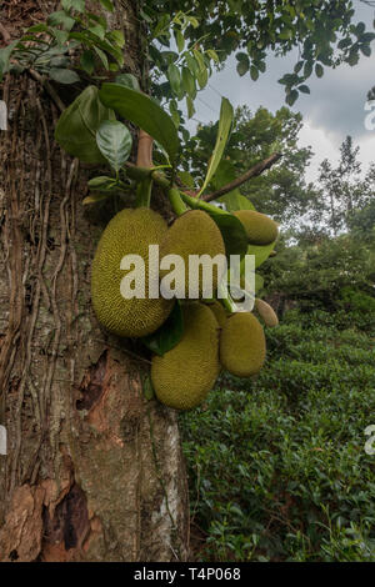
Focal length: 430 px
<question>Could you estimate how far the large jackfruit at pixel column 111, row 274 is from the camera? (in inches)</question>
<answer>41.5</answer>
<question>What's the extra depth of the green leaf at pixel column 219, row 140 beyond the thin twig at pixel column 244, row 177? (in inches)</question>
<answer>8.6</answer>
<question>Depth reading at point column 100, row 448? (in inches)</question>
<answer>41.0</answer>
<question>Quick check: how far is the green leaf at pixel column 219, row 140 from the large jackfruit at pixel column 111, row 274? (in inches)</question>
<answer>22.9</answer>
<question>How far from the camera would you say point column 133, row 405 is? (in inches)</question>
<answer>44.3</answer>
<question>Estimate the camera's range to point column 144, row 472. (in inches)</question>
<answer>43.4</answer>
